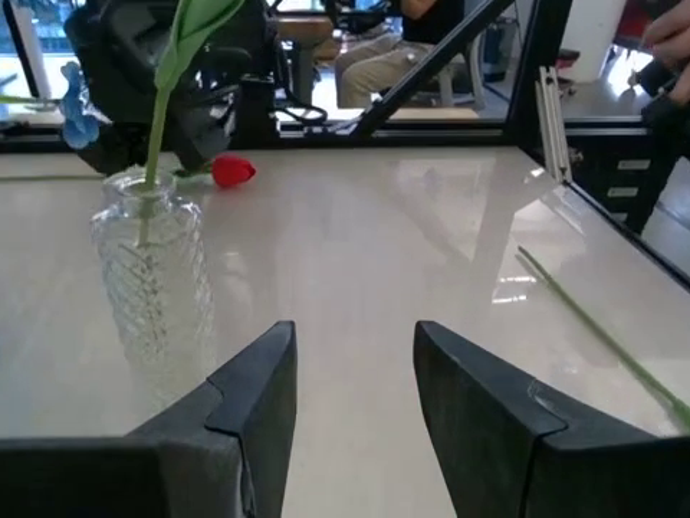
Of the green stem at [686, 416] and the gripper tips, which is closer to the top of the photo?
The gripper tips.
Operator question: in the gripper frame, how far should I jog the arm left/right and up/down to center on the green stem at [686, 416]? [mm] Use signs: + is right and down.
(215, 126)
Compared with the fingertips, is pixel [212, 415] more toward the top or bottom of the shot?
Bottom.
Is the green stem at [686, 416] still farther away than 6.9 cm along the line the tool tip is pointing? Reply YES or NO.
YES.
